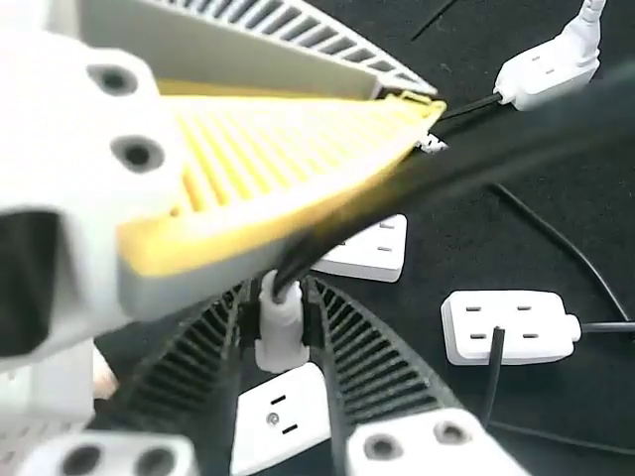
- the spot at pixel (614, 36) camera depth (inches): 11.5
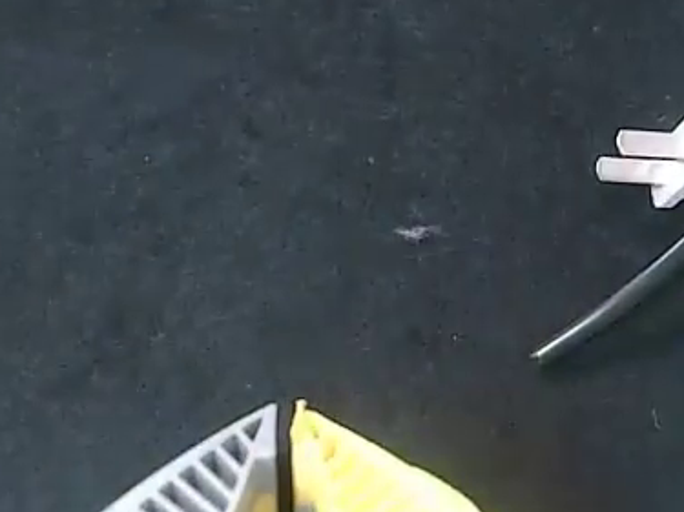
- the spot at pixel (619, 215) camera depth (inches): 7.7
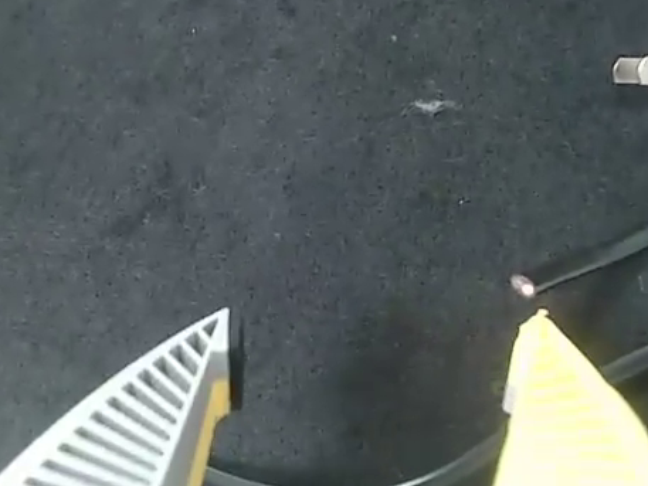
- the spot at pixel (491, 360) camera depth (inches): 6.2
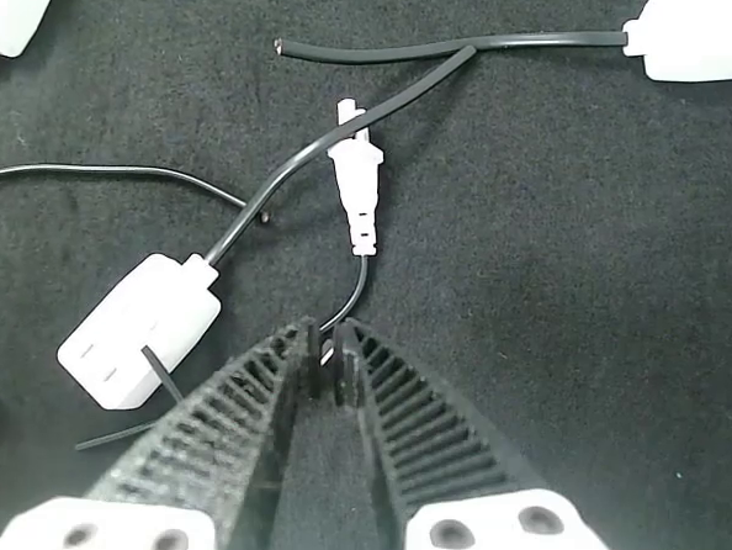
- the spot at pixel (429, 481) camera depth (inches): 3.5
